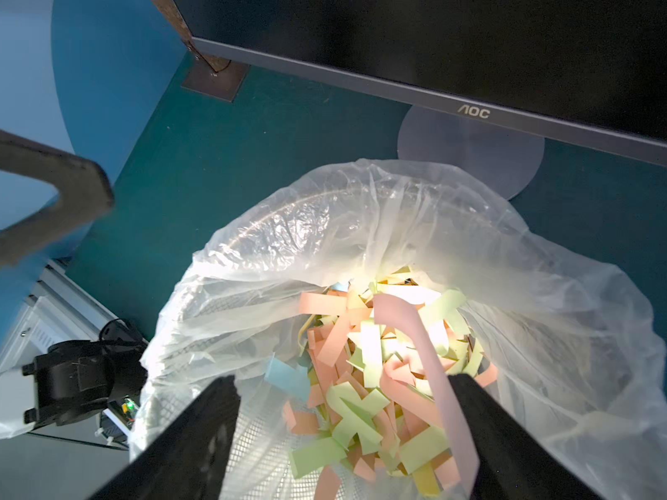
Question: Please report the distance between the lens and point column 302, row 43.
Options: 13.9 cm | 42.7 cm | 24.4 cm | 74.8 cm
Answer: 24.4 cm

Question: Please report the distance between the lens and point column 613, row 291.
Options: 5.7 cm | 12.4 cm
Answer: 12.4 cm

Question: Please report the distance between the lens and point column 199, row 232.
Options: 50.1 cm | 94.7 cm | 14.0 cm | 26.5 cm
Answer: 50.1 cm

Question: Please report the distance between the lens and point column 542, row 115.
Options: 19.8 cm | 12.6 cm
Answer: 19.8 cm

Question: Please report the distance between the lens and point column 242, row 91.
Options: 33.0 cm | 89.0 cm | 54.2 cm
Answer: 54.2 cm

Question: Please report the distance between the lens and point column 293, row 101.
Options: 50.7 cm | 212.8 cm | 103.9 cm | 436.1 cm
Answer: 50.7 cm

